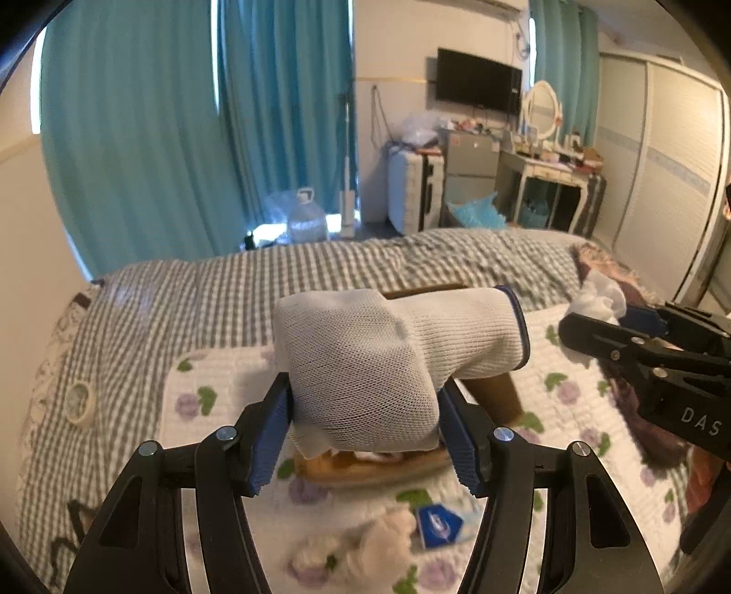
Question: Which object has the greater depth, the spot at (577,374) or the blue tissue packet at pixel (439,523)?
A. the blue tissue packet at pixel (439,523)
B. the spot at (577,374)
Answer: B

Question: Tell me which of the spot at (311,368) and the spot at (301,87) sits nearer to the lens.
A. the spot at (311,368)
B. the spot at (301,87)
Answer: A

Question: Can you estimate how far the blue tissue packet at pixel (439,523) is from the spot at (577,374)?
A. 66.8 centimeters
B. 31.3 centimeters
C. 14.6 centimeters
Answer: B

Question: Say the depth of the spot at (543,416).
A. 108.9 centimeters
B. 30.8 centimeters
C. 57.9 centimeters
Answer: B

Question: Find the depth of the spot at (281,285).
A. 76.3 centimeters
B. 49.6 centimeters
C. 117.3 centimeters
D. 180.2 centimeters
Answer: B

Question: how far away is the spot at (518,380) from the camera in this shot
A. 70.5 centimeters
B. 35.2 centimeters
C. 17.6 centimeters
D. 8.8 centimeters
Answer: B

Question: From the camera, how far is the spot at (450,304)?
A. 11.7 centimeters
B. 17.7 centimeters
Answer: A

